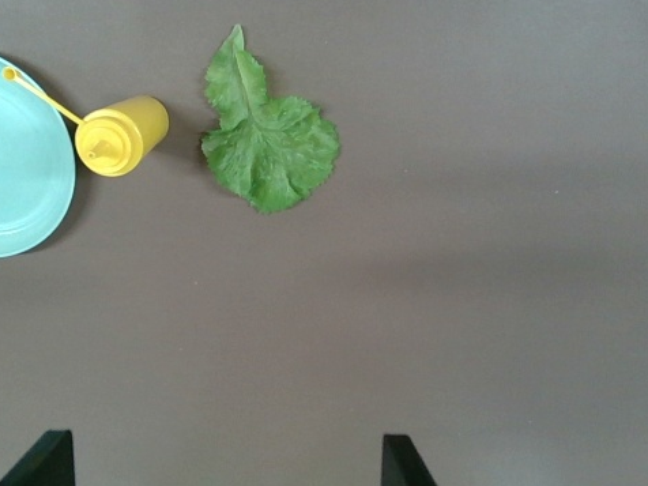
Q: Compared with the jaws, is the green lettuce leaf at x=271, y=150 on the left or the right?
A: right
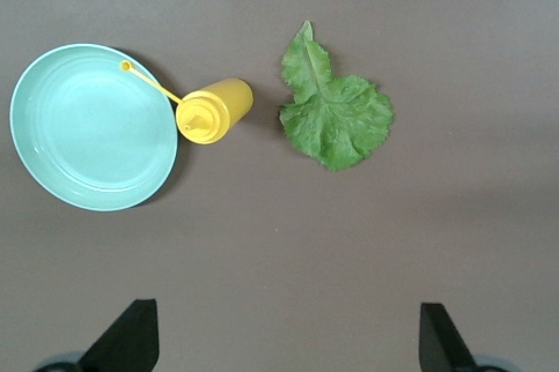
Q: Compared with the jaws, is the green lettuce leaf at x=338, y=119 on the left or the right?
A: right
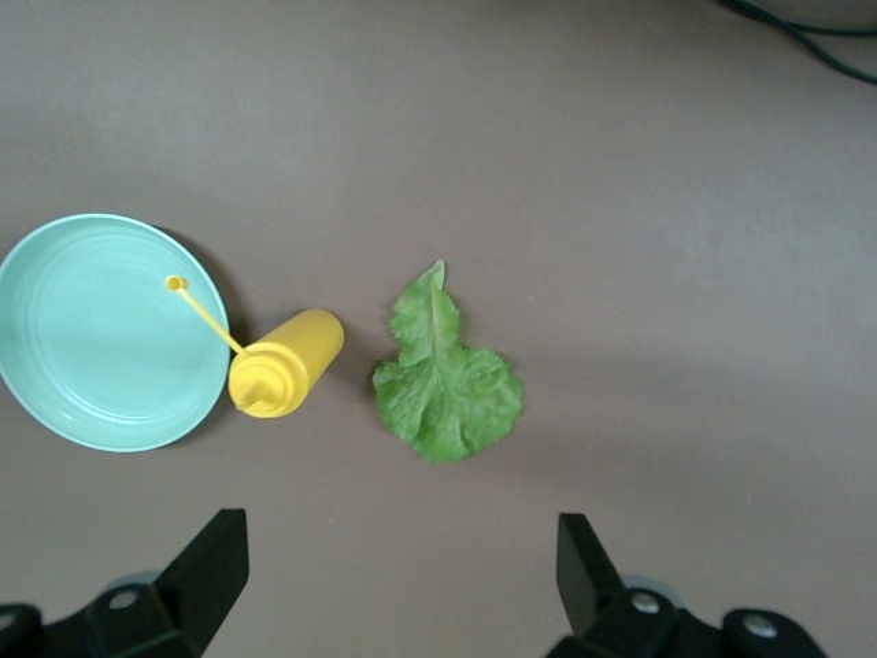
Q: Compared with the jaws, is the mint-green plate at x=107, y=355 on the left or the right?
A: left
